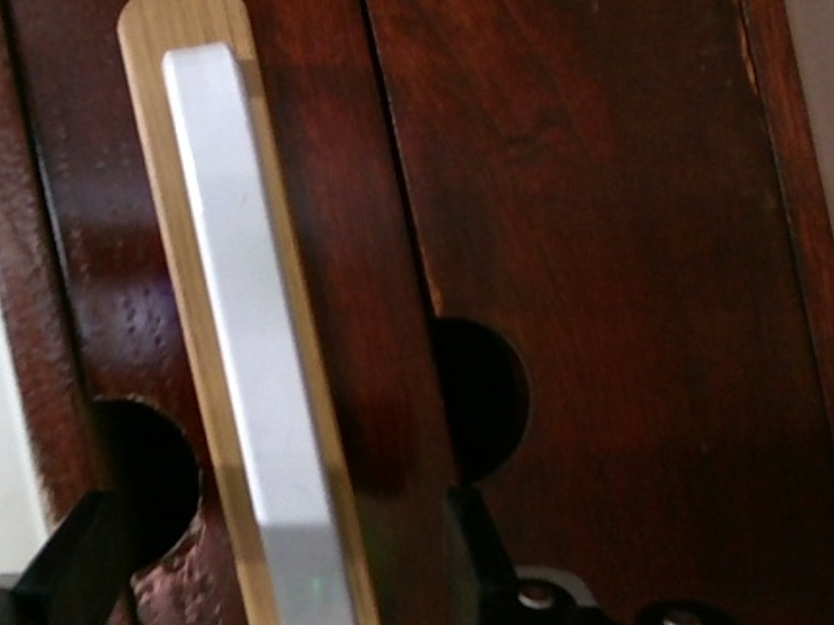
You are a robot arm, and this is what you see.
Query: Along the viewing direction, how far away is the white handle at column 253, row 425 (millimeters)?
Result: 138 millimetres.
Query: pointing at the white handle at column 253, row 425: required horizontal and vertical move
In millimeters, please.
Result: Left: 2 millimetres; up: 22 millimetres.
